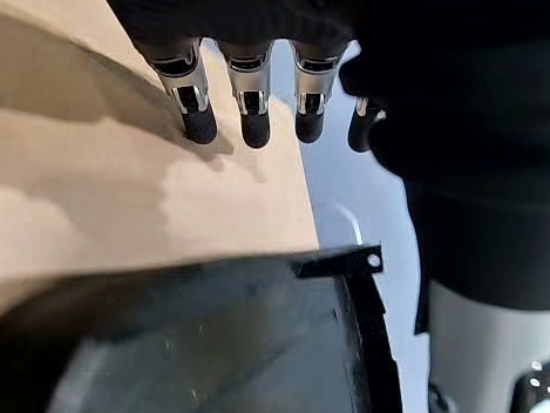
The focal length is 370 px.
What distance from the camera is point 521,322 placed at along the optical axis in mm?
66

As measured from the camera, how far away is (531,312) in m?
0.06

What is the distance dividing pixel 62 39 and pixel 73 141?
3.8 centimetres

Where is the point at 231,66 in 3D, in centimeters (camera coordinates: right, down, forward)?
(-1.6, -5.0, 13.4)

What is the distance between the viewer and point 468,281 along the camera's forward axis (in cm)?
6.6

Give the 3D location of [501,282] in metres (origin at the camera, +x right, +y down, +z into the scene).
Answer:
(0.038, 0.013, 0.062)

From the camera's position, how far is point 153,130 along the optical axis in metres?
0.15

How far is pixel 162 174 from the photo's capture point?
0.15 metres

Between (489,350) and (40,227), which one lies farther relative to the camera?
(40,227)

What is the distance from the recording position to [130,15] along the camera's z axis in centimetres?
9.2

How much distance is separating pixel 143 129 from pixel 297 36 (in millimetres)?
83

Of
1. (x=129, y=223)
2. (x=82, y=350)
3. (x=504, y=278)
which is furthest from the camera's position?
(x=129, y=223)

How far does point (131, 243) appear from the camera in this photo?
129 mm

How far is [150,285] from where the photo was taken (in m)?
0.12

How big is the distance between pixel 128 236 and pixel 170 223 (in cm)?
1.9

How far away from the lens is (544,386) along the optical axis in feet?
0.26

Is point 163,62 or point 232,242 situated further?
point 232,242

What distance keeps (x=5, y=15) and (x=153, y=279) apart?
97mm

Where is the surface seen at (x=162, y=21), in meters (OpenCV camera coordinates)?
(-0.028, -0.046, 0.092)

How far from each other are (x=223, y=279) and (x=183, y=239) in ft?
0.07

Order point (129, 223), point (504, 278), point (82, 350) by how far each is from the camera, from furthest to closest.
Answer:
point (129, 223)
point (82, 350)
point (504, 278)

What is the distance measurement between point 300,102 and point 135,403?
0.13 m

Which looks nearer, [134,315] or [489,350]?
[489,350]
